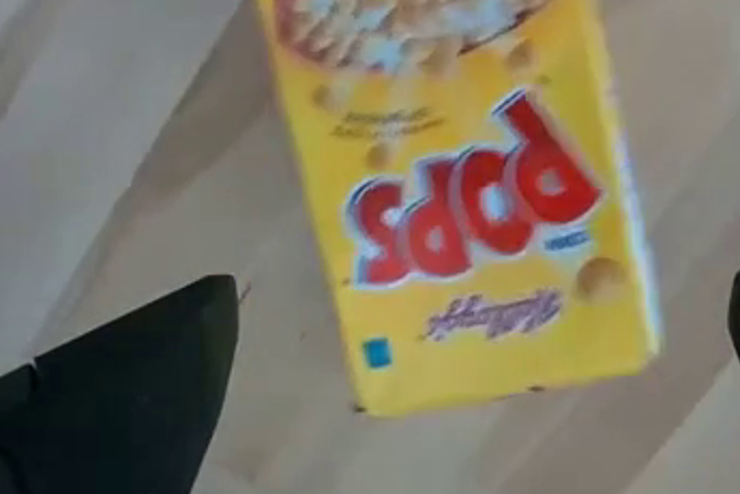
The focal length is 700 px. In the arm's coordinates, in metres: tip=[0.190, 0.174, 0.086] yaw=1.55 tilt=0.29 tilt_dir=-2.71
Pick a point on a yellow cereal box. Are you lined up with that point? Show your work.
Yellow cereal box: pixel (462, 196)
Going straight down, the gripper lands at: (512, 248)
Gap right in the image ≈ -0.011 m
Gap up in the image ≈ 0.012 m
Image right, in the arm's axes = (cos(yaw), sin(yaw)) = (cos(1.55), sin(1.55)) = (0.021, 1.000)
Image up, in the arm's axes = (-sin(yaw), cos(yaw)) = (-1.000, 0.021)
Move = gap right × image right + gap up × image up = -0.011 × (0.021, 1.000) + 0.012 × (-1.000, 0.021) = (-0.012, -0.011) m
New position = tip + move = (0.190, 0.174) + (-0.012, -0.011) = (0.178, 0.163) m
Length of the move = √((-0.012)² + (-0.011)²) = 0.016 m
Lined up (within 0.02 m)? 0.016 < 0.02, so yes
